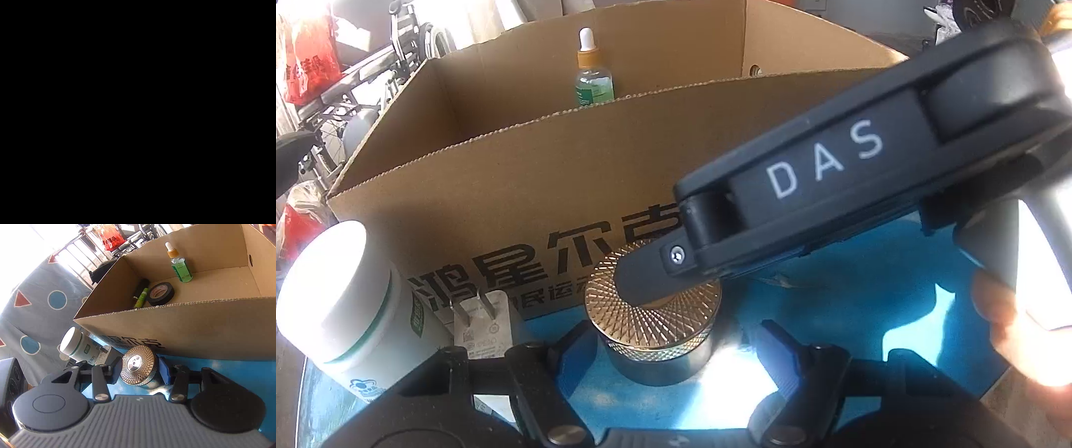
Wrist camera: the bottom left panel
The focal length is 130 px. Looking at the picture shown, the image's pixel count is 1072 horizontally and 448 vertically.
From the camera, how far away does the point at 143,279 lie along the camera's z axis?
0.357 m

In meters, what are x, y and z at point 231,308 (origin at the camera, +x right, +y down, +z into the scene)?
(0.058, -0.013, 0.066)

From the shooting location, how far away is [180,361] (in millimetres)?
180

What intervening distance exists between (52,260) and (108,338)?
1.458 metres

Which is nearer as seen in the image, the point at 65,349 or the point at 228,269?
the point at 65,349

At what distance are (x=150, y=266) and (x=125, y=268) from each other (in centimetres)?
6.6

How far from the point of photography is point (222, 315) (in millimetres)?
75

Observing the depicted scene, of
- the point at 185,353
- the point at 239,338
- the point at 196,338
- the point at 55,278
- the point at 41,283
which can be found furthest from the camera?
the point at 55,278

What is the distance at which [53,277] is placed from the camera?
42.57 inches

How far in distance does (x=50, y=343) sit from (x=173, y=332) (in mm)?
1306

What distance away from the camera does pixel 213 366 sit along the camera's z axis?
0.478ft

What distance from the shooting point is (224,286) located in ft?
0.656

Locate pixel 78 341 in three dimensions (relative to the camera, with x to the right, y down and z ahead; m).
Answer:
(-0.104, 0.021, 0.202)

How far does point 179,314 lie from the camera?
0.094 metres

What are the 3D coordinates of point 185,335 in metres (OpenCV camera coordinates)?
(0.044, 0.005, 0.119)

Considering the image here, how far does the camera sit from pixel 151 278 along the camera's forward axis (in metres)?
0.345

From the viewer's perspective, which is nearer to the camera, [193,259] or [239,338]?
[239,338]

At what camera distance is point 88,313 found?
246 millimetres

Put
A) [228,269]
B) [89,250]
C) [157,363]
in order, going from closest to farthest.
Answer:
[157,363]
[228,269]
[89,250]

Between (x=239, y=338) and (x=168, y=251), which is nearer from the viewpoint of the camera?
(x=239, y=338)

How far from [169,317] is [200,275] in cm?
22.5

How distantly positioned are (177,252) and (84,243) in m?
1.788

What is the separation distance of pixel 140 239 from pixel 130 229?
0.526m
